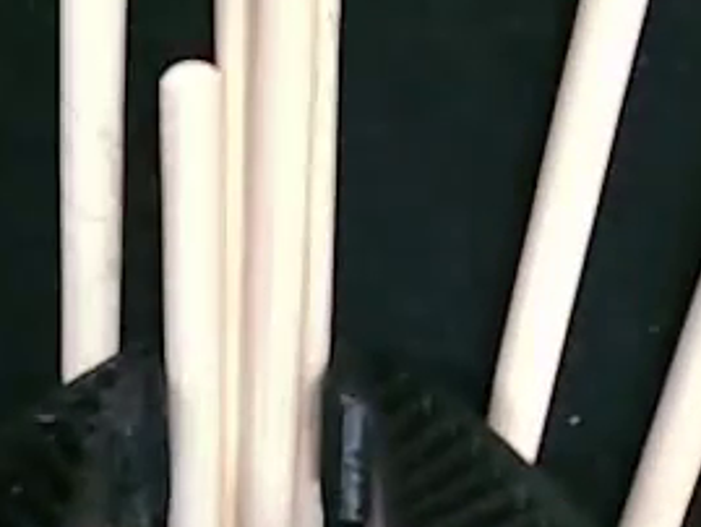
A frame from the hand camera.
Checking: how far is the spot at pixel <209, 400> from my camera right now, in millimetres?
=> 121 millimetres
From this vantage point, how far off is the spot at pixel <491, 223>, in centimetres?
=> 11.8 centimetres
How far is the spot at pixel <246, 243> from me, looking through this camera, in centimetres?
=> 11.7 centimetres
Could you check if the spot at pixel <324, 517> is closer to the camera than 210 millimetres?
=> yep
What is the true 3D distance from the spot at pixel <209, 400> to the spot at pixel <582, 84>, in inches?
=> 1.9 inches
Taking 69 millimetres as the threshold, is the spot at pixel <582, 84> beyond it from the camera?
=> yep
